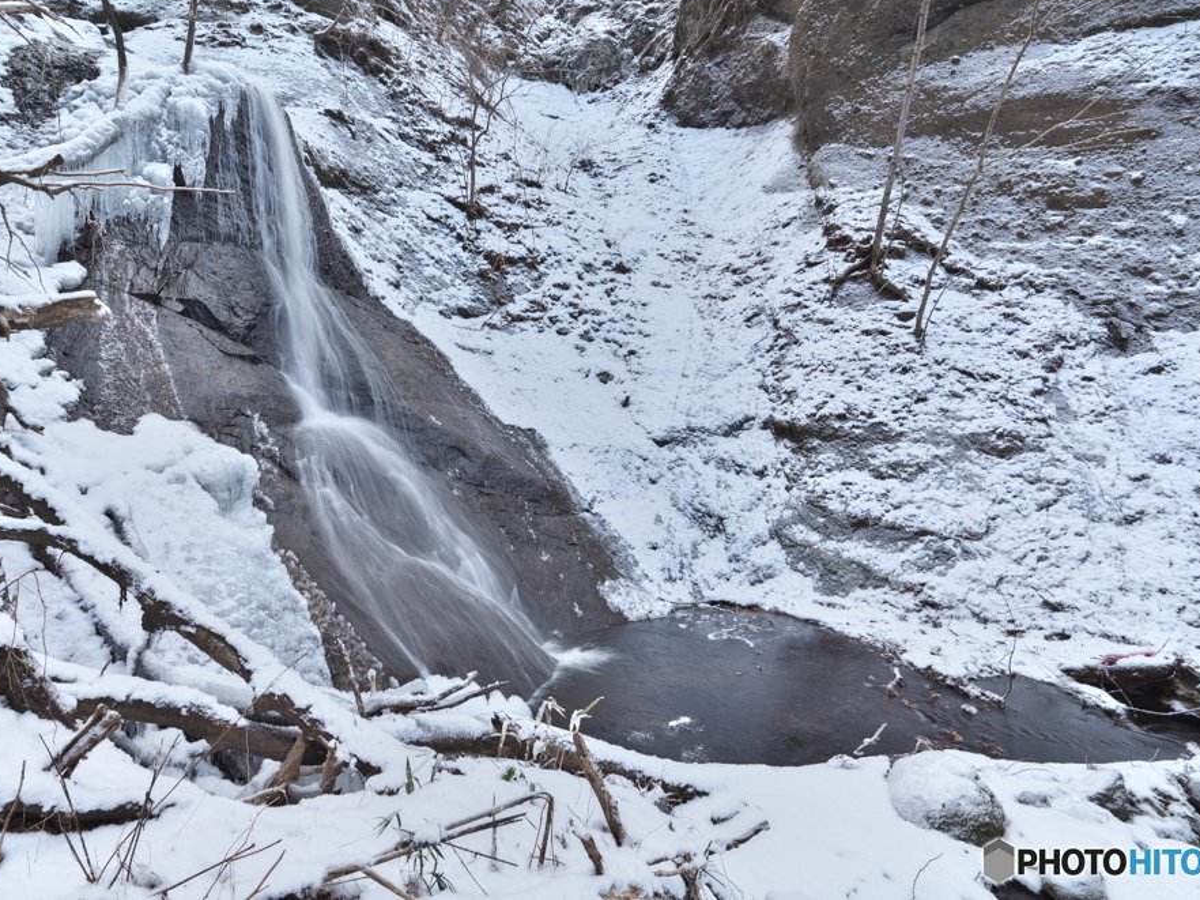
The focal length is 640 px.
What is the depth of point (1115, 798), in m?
3.053
